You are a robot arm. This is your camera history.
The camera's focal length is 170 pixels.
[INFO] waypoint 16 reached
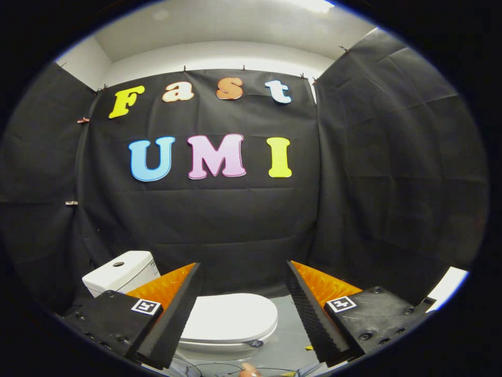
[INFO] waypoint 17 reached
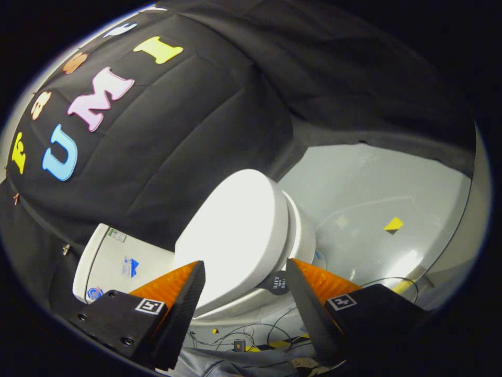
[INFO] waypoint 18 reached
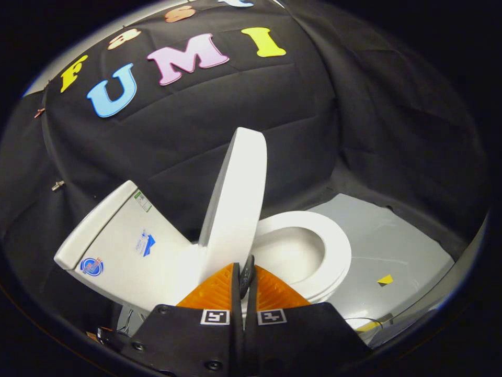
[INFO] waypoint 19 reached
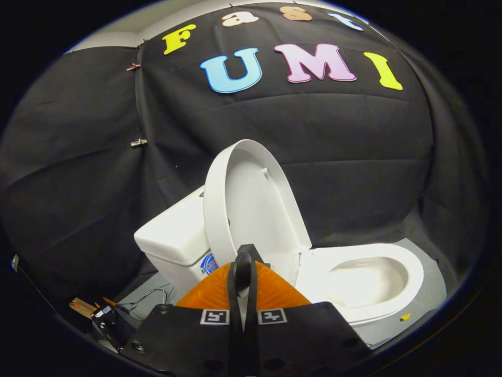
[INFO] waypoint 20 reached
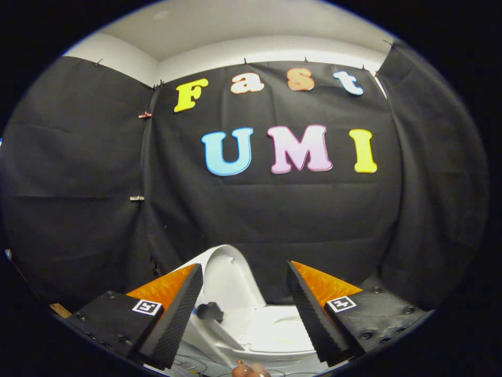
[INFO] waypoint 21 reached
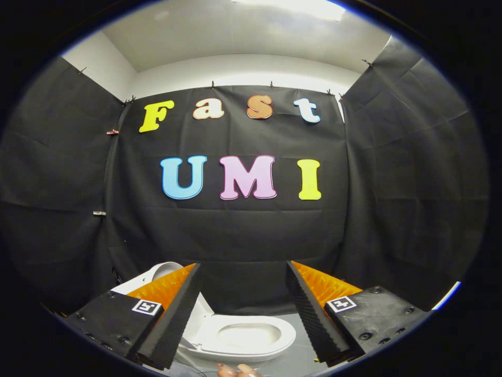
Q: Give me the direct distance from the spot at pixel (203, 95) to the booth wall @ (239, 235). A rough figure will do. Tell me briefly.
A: Somewhere around 140 cm.
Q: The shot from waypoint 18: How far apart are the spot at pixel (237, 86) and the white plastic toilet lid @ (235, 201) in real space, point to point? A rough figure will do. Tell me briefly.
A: Close to 76 cm.
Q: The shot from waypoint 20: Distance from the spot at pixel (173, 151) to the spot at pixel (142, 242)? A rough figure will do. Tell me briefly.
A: Roughly 77 cm.
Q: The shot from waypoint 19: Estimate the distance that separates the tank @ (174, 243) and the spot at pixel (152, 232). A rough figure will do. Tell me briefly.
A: Roughly 5 cm.
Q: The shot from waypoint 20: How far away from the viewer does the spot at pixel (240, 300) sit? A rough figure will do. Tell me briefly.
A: About 48 cm.
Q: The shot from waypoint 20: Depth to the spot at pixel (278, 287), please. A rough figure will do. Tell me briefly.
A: Looks like 90 cm.
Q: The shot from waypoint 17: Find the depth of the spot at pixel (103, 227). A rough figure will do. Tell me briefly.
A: The camera is 37 cm from the spot at pixel (103, 227).
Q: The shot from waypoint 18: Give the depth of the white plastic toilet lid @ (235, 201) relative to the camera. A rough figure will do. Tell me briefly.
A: About 13 cm from the camera.
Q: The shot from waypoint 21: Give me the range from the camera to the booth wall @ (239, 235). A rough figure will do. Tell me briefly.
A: The booth wall @ (239, 235) sits about 99 cm away.
